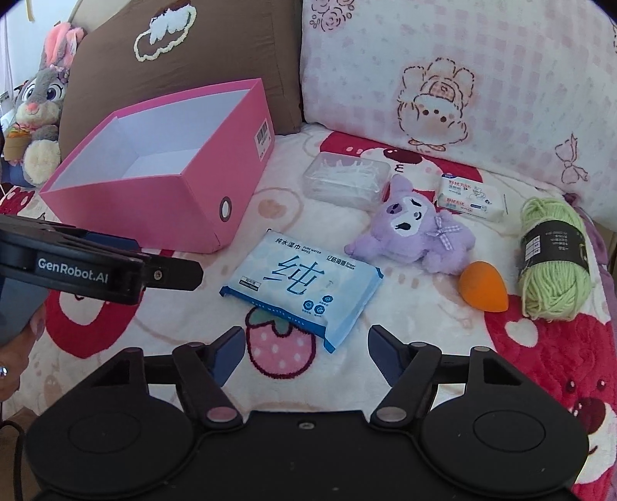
Looking at the picture, what's the actual width of the wet-wipe pack at pixel (320, 291)? A rough figure will do. 7cm
which of the purple plush toy and the brown cushion at pixel (234, 39) does the camera see from farther away The brown cushion
